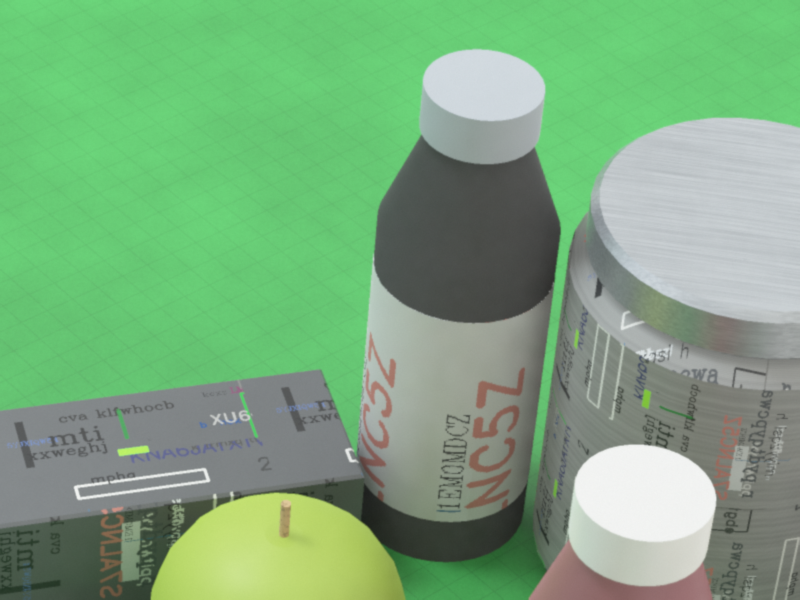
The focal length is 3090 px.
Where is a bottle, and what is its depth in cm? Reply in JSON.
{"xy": [459, 316], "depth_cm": 77.2}
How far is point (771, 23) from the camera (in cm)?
103.8
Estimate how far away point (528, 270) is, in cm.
76.9
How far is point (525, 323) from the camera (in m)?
0.780
